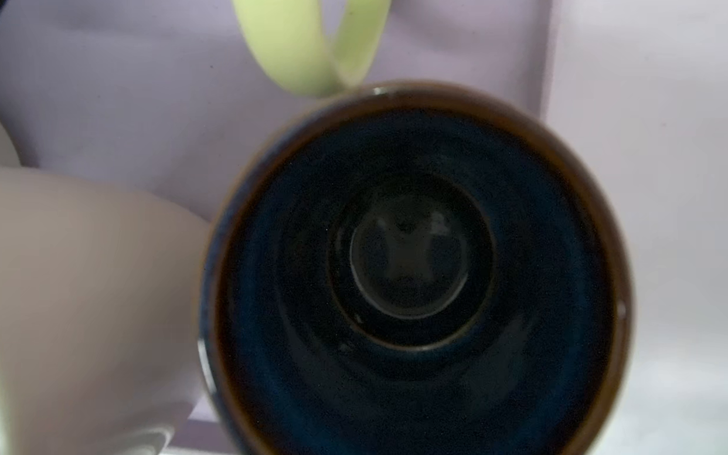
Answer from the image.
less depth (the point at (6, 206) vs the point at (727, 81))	The point at (6, 206).
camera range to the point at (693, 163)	13.4 cm.
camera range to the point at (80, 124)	16.2 cm.
